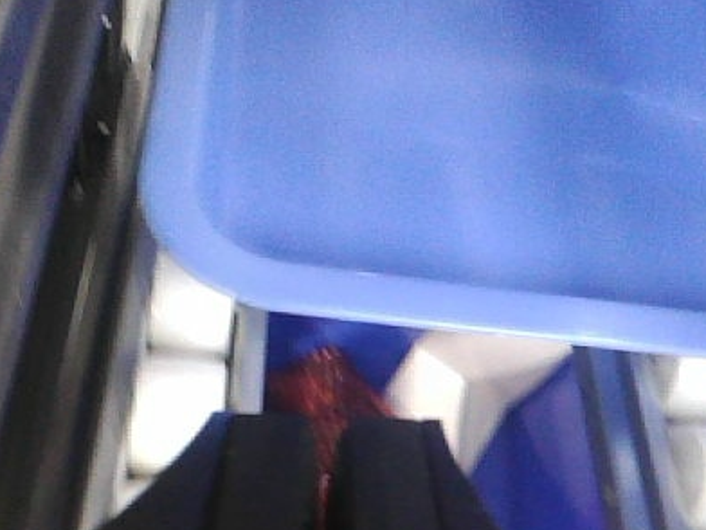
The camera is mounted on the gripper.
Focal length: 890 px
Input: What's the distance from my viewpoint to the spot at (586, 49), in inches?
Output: 14 in.
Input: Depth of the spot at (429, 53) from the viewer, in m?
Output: 0.32 m.
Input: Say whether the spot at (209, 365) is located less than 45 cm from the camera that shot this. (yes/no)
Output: Yes.
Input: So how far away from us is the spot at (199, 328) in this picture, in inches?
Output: 12 in.
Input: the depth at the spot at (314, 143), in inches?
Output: 12 in.
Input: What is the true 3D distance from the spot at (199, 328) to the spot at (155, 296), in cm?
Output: 2 cm.
